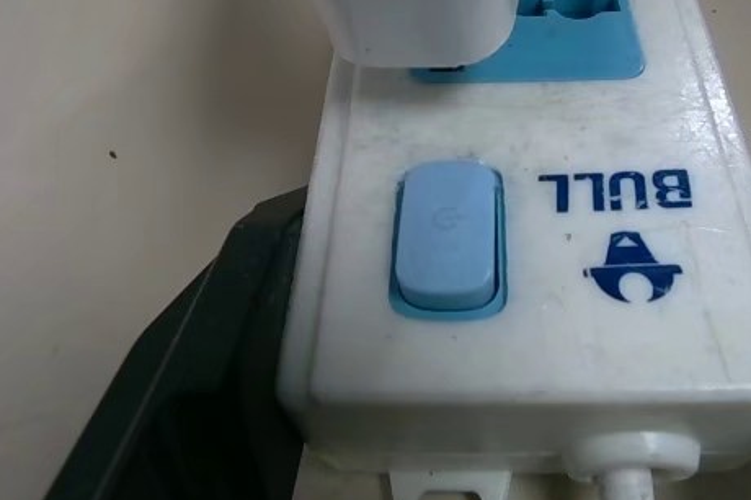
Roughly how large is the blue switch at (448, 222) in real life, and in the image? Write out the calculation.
Real size ~ 1.9 cm
Opposite edges: (448, 160), (448, 319)
Size in pixels = 319 - 160 = 159 px
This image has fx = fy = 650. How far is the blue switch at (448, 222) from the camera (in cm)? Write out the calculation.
Depth = focal length * real size / size in pixels = 650 * 1.9 / 159 = 7.8 cm
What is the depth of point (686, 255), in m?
0.073
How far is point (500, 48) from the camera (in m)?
0.092
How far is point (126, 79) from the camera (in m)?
0.140
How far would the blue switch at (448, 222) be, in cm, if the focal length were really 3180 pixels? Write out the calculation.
Depth = focal length * real size / size in pixels = 3180 * 1.9 / 159 = 38.0 cm
